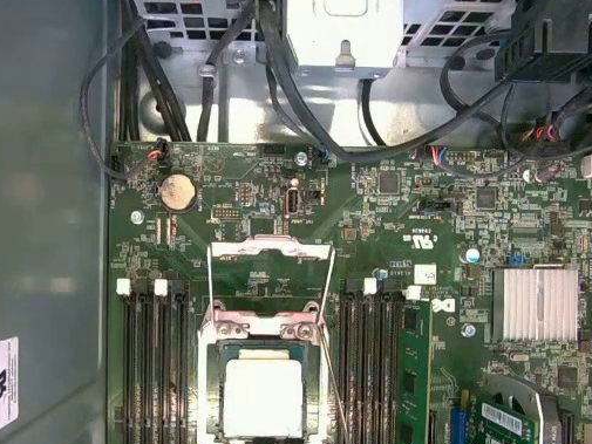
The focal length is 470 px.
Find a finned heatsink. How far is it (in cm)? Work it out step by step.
Pixel: (535, 307)
Endpoints: (494, 304), (577, 304)
Size in pixels = 577 - 494 = 83 px
Physical size ≈ 4.7 cm
Depth = focal length · physical size / size in pixels = 470 · 4.7 / 83 = 26.6 cm
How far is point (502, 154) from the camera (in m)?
0.273
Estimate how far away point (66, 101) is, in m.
0.209
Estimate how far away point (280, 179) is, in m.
0.271
